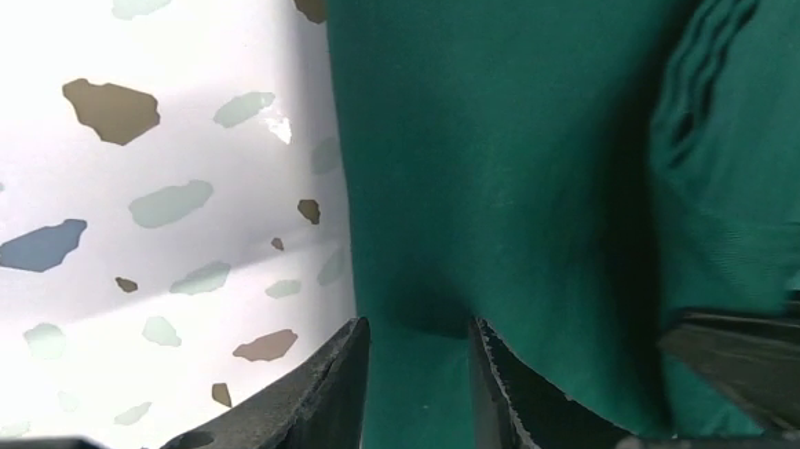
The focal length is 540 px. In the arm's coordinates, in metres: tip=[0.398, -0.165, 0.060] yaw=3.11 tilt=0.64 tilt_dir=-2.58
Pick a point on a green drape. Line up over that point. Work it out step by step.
Green drape: pixel (506, 33)
Spot straight below the gripper: (390, 291)
Error right in the picture ≈ 0.039 m
Error up in the picture ≈ 0.070 m
Picture right, in the arm's axes = (cos(yaw), sin(yaw)) = (cos(3.11), sin(3.11)) = (-1.000, 0.032)
Picture up, in the arm's axes = (-sin(yaw), cos(yaw)) = (-0.032, -1.000)
Move = error right · picture right + error up · picture up = 0.039 · (-1.000, 0.032) + 0.070 · (-0.032, -1.000) = (-0.041, -0.069) m
Goal = tip + move = (0.398, -0.165) + (-0.041, -0.069) = (0.357, -0.234) m
Distance to move = √((-0.041)² + (-0.069)²) = 0.080 m
Already lined up (within 0.02 m)? 0.080 ≥ 0.02, so no
